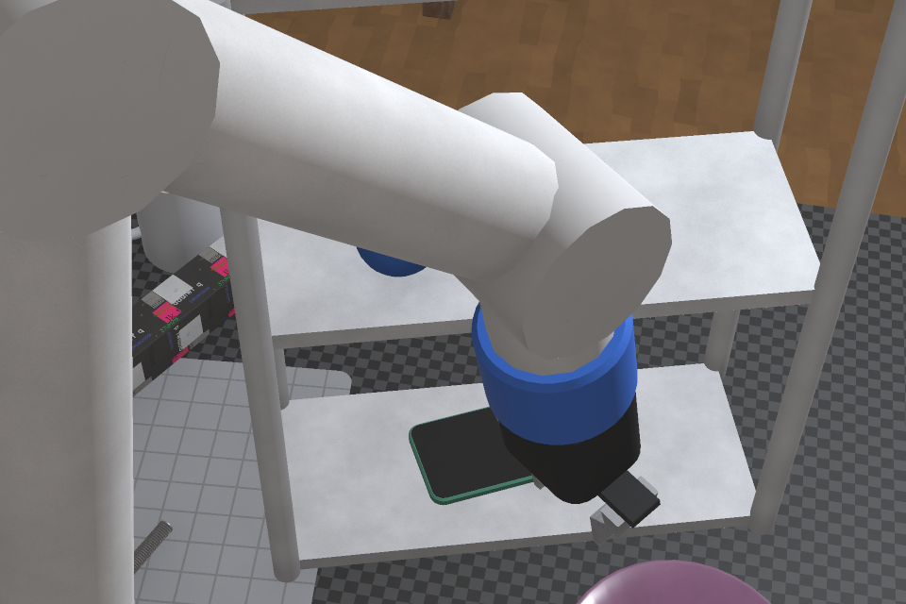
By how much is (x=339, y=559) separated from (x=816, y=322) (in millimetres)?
401

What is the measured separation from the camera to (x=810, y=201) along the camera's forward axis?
7.758 ft

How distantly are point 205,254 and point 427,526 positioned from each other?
32.5cm

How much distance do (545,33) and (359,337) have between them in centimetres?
179.7

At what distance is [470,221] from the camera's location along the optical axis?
530mm

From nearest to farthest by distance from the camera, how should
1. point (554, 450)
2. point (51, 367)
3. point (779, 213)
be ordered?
point (51, 367) → point (554, 450) → point (779, 213)

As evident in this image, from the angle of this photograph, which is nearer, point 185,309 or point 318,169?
point 318,169

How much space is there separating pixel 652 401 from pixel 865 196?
37.8 cm

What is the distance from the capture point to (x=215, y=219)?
1.300m

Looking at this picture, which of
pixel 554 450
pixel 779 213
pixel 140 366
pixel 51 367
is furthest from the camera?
pixel 140 366

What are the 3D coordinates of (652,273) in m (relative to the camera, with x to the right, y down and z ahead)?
(0.082, -0.012, 0.609)

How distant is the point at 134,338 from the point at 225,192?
79.6cm

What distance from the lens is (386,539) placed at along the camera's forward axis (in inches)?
44.42

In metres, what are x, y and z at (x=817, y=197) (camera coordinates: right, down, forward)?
(0.583, -0.167, 2.370)

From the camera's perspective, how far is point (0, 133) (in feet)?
1.193

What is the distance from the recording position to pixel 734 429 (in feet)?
3.941

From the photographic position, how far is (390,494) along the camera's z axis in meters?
1.155

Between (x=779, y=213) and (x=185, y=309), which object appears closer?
(x=779, y=213)

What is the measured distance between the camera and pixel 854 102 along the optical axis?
8.293 ft

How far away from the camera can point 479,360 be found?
2.187 ft

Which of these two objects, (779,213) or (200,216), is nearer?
(779,213)

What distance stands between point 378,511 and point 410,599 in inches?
2.93

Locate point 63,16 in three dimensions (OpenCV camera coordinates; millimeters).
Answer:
(-93, -68, 353)
